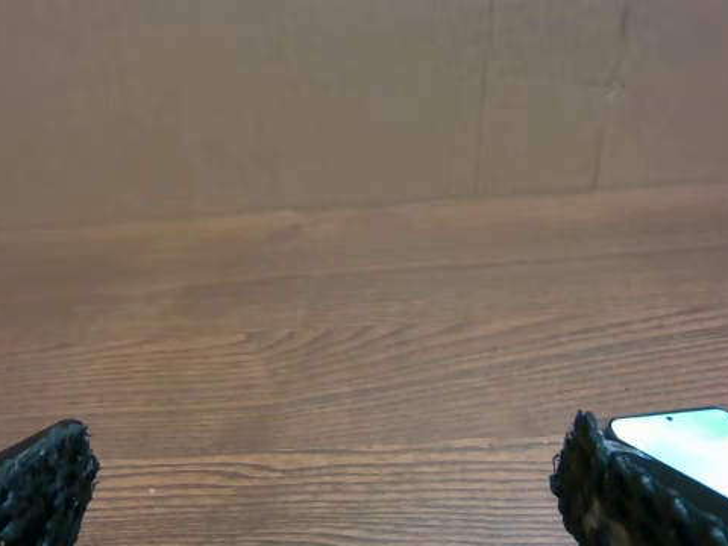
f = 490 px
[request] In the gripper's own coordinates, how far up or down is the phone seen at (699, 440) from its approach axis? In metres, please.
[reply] 0.130 down
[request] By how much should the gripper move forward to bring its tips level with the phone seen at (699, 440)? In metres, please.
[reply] 0.133
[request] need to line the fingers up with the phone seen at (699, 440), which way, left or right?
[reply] right
